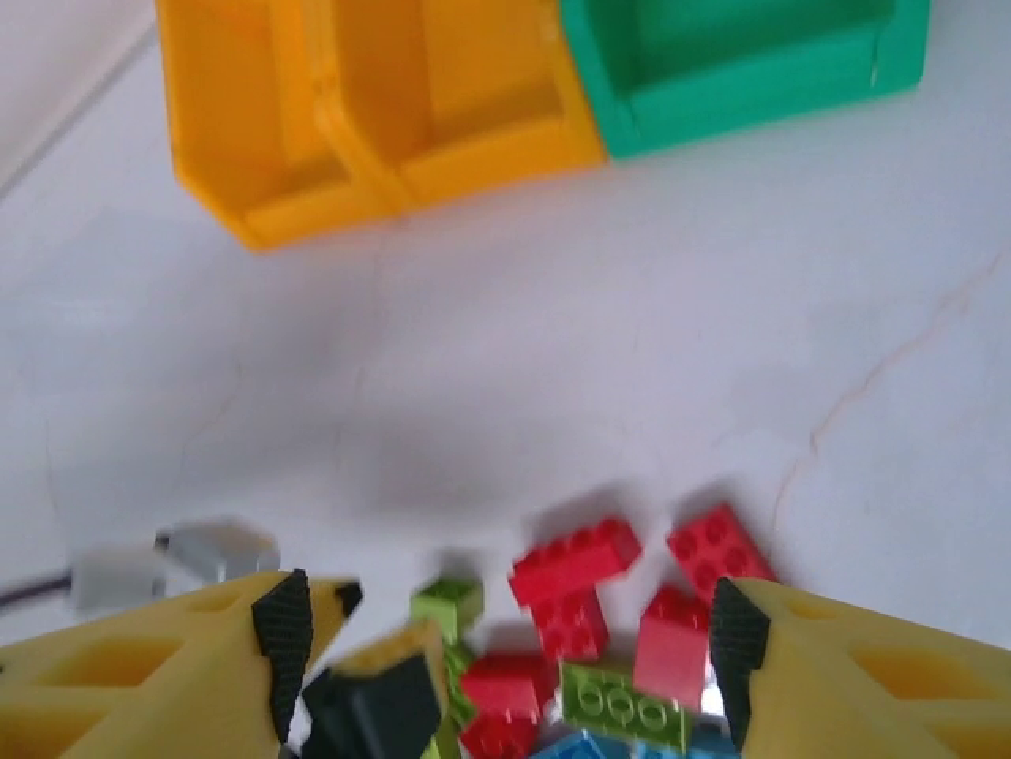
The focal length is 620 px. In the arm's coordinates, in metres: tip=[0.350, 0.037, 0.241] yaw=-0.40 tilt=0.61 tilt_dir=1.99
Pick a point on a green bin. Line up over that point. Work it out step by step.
Green bin: at (743, 64)
Where the gripper would land: (729, 423)
Error right in the picture ≈ 0.009 m
Error up in the picture ≈ 0.148 m
Picture right, in the arm's axes = (cos(yaw), sin(yaw)) = (cos(-0.40), sin(-0.40)) = (0.921, -0.389)
Picture up, in the arm's axes = (-sin(yaw), cos(yaw)) = (0.389, 0.921)
Move = error right * picture right + error up * picture up = 0.009 * (0.921, -0.389) + 0.148 * (0.389, 0.921) = (0.066, 0.133) m
Target = tip + move = (0.350, 0.037) + (0.066, 0.133) = (0.416, 0.170) m
Length of the move = sqrt(0.066^2 + 0.133^2) = 0.148 m
Lined up before the move (within 0.02 m)? 0.148 >= 0.02, so no
